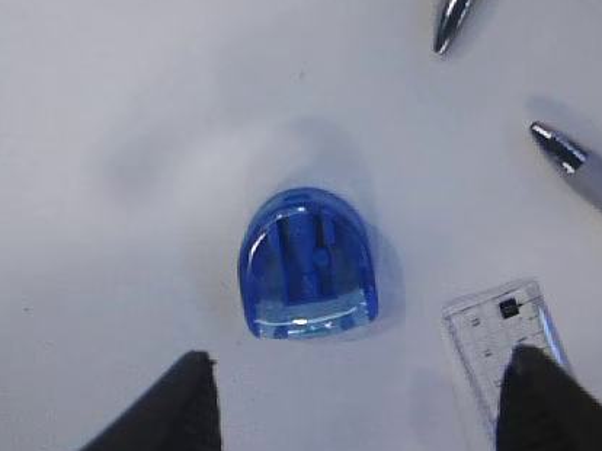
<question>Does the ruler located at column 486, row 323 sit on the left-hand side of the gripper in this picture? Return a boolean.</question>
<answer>False</answer>
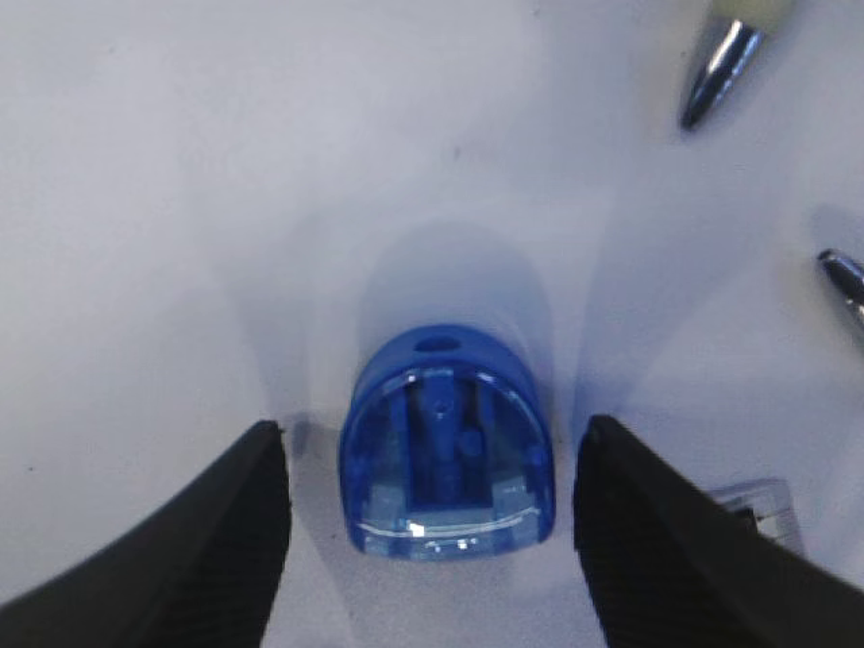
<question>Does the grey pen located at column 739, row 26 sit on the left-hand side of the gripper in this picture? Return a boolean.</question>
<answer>False</answer>
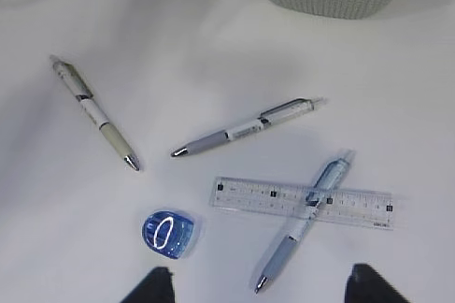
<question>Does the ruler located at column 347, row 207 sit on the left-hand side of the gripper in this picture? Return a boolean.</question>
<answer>False</answer>
